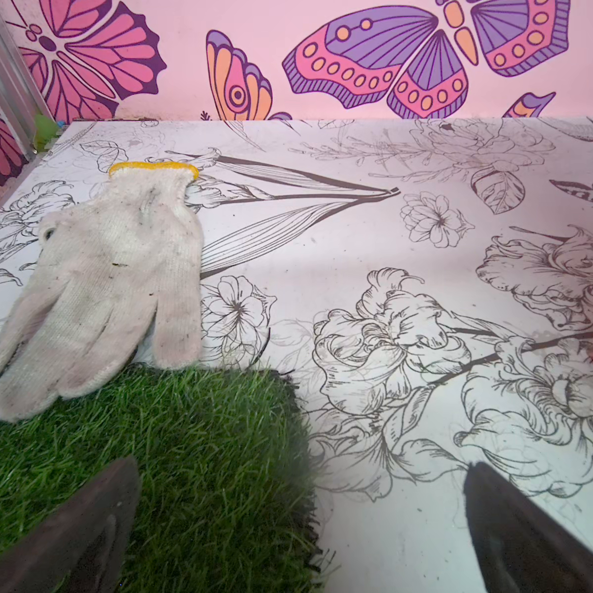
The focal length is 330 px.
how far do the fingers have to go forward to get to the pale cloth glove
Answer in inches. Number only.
6

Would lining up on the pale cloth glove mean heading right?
No

